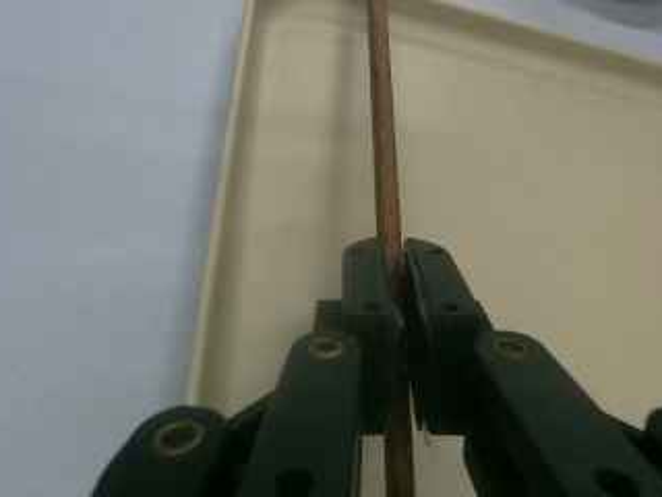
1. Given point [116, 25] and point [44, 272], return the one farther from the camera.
Point [116, 25]
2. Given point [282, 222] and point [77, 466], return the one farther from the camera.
Point [282, 222]
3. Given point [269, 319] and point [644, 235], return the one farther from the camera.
Point [644, 235]
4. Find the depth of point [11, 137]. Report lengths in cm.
Approx. 13.4 centimeters
